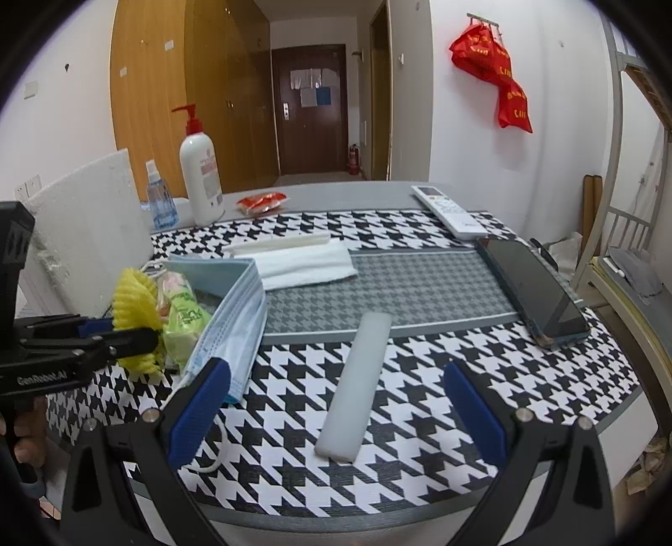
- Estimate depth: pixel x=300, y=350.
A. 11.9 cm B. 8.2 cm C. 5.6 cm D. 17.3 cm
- D.
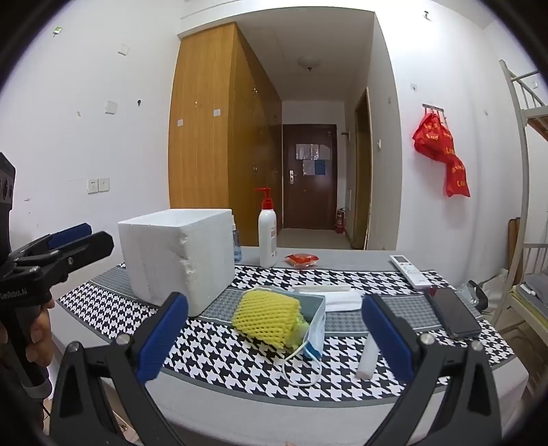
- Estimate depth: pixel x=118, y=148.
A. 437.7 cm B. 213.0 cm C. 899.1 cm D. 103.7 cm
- D.
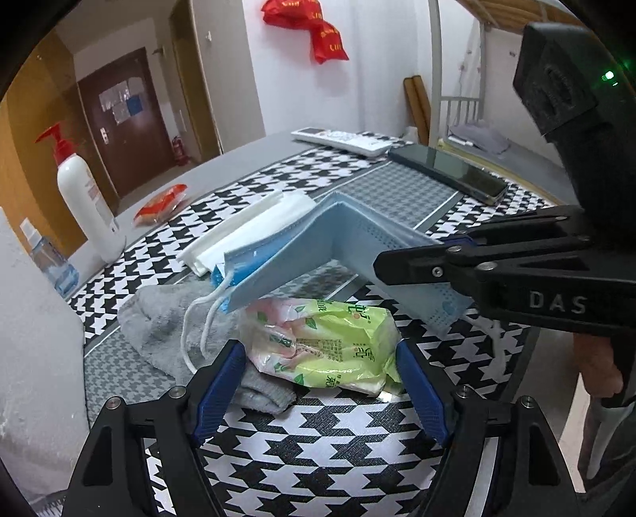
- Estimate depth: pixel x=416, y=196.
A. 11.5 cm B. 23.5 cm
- B.
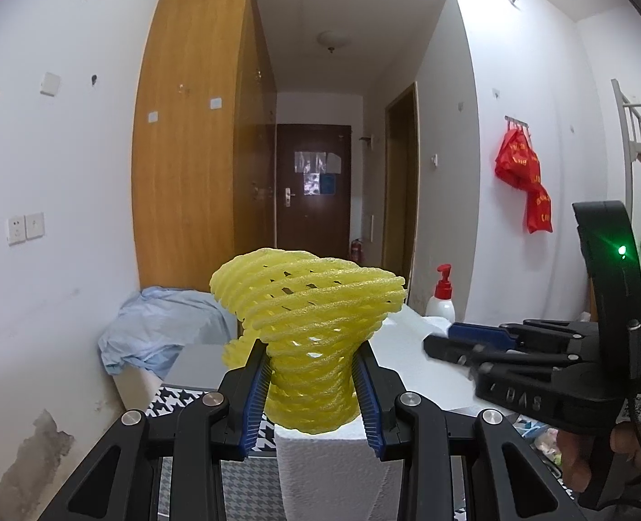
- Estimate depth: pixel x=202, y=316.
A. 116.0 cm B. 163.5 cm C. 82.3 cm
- A.
